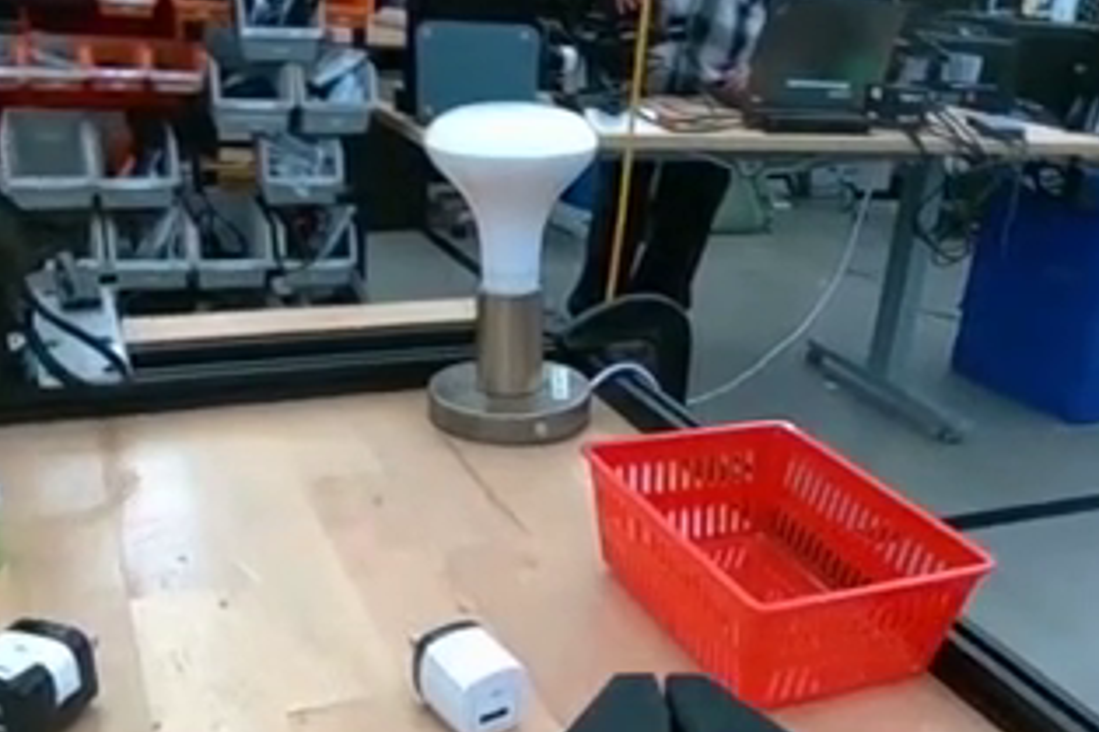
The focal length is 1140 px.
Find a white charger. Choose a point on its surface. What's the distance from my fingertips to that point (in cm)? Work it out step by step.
Where the fingertips would meet: at (658, 717), depth ≈ 10.9 cm
White charger: at (467, 677), depth ≈ 39.8 cm
Forward = object depth - fingertip depth = 39.8 - 10.9 = 28.9 cm
Right of the fingertips ≈ -3.9 cm
Down from the fingertips ≈ 3.5 cm
Straight-line distance = √(forward² + right² + down²) = √(28.9² + (-3.9)² + 3.5²) = 29.4 cm
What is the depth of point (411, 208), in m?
3.719
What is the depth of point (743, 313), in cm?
365.0
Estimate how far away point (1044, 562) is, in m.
2.317
